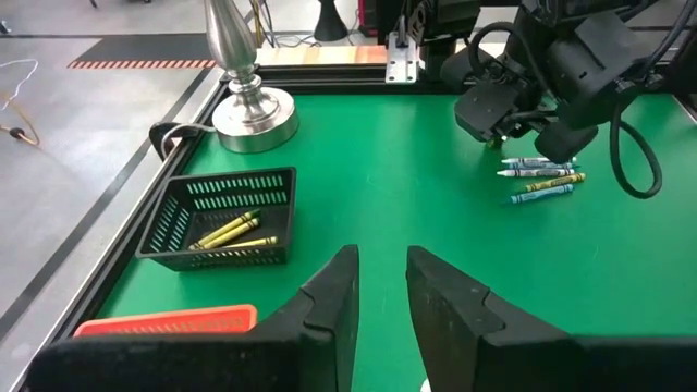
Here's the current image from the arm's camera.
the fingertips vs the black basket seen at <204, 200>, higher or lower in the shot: Lower
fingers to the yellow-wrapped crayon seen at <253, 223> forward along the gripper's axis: 284 mm
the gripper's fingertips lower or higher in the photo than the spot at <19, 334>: Higher
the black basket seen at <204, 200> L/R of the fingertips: Left
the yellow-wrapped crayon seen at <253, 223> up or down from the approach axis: Down
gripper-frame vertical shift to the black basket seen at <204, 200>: Down by 95 mm
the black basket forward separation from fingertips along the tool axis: 311 mm
